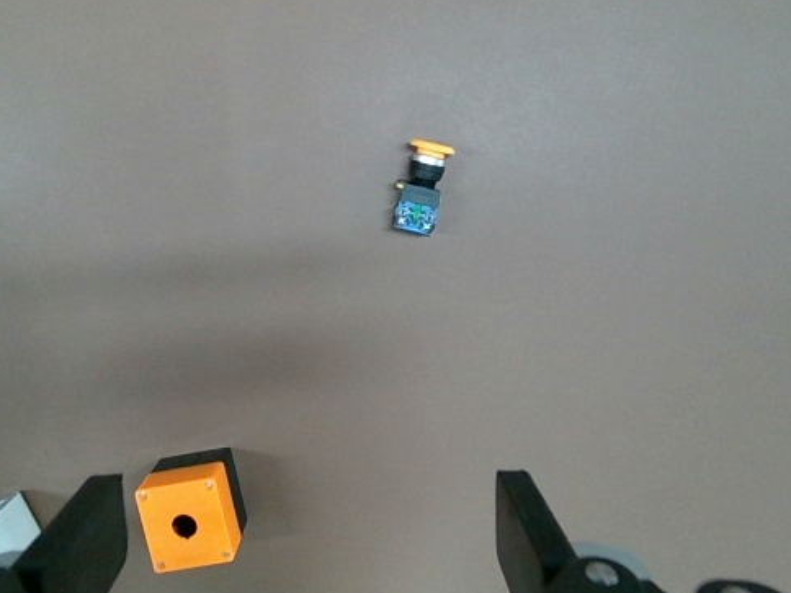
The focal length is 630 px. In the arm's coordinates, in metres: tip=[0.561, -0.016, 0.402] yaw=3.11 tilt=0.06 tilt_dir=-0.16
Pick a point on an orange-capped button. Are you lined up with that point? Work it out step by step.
Orange-capped button: pixel (422, 185)
Where the gripper would land: (363, 271)
Error right in the image: about 0.051 m
Error up in the image: about 0.077 m
Image right, in the arm's axes = (cos(yaw), sin(yaw)) = (cos(3.11), sin(3.11)) = (-1.000, 0.032)
Image up, in the arm's axes = (-sin(yaw), cos(yaw)) = (-0.032, -1.000)
Move = error right * image right + error up * image up = 0.051 * (-1.000, 0.032) + 0.077 * (-0.032, -1.000) = (-0.053, -0.075) m
Goal = tip + move = (0.561, -0.016) + (-0.053, -0.075) = (0.508, -0.091) m
Distance to move = sqrt((-0.053)^2 + (-0.075)^2) = 0.092 m
Lined up (within 0.02 m)? 0.092 >= 0.02, so no
